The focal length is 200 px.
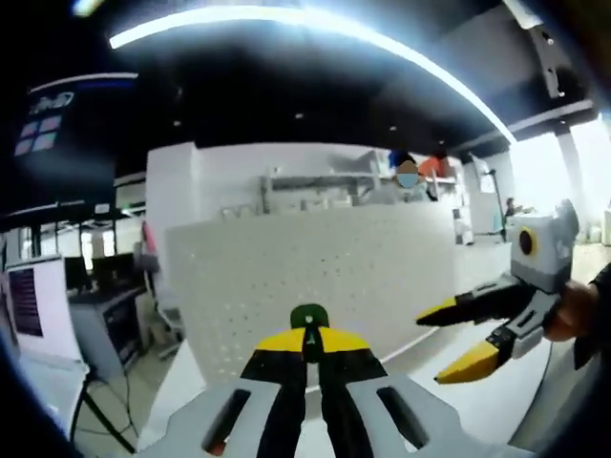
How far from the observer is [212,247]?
0.301 meters

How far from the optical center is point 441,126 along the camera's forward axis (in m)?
2.718

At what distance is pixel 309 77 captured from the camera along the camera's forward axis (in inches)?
69.41

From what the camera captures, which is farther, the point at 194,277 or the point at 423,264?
the point at 423,264

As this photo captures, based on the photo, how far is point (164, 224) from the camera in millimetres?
2114

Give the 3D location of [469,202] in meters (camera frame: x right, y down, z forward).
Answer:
(3.906, -0.748, 3.746)

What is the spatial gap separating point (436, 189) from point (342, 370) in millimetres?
3952

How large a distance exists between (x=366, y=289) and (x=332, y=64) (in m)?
2.269

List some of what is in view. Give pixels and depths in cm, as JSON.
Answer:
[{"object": "upright white perforated mounting plate", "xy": [315, 258], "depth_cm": 35.6}, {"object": "small green-capped hook assembly", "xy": [308, 317], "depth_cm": 11.7}]

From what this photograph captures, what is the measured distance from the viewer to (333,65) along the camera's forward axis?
160.5 cm

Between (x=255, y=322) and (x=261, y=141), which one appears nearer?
(x=255, y=322)

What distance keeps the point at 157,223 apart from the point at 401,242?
8.924 ft

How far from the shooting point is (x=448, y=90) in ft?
6.022

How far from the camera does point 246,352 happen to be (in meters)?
0.307

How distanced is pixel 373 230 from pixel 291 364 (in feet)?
1.185

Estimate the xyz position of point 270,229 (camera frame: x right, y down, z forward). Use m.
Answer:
(-0.062, -0.007, 0.333)

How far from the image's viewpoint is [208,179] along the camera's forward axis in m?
2.539
